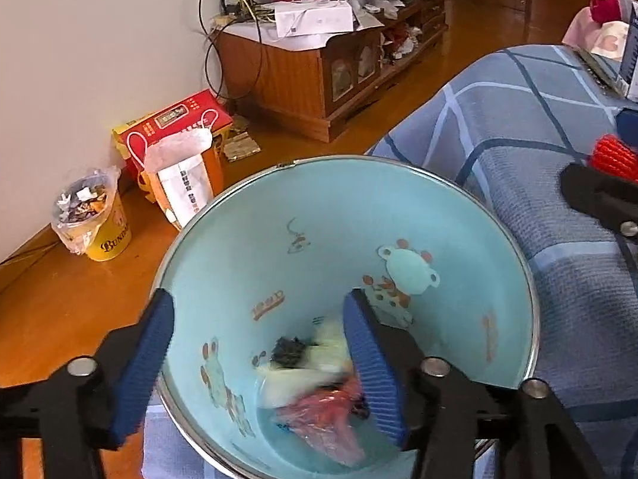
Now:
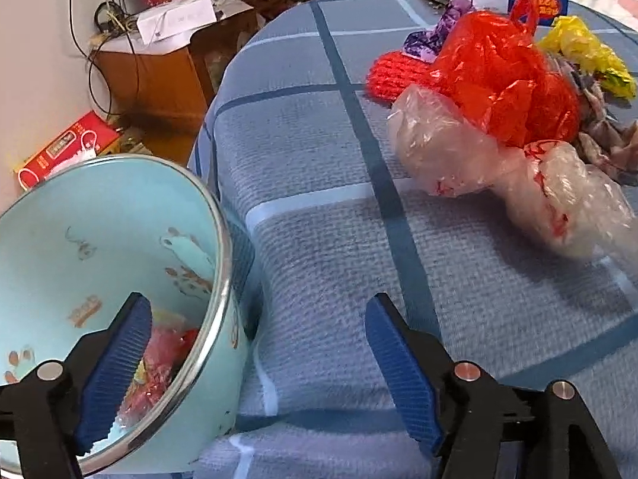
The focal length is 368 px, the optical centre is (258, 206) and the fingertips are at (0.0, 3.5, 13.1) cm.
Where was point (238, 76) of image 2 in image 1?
[478, 114]
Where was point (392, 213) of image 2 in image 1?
[631, 268]
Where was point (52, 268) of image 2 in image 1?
[262, 258]
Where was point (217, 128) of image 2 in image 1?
[484, 164]
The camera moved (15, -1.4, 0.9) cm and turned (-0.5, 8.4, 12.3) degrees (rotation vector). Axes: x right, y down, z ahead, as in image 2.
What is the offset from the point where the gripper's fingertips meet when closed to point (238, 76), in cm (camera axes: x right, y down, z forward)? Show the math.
Same point in image 1: (478, 114)
Lens distortion: too large to triangulate
Depth ≈ 28.6 cm
Right of the camera ≈ -1.6 cm
Down from the camera ≈ -10.6 cm
From the fingertips = (right, down, depth) − fingertips = (-1.6, -10.6, 28.6) − (0.0, 3.5, 13.1) = (-1.6, -14.1, 15.5) cm
Between the fingers? no
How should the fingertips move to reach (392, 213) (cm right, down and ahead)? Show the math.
Same point in image 1: (631, 268)
Lens distortion: too large to triangulate
Depth ≈ 15.5 cm
Right of the camera ≈ 5.9 cm
Down from the camera ≈ 0.3 cm
From the fingertips = (right, down, depth) − fingertips = (5.9, 0.3, 15.5) − (0.0, 3.5, 13.1) = (5.9, -3.2, 2.4) cm
Between the fingers? no
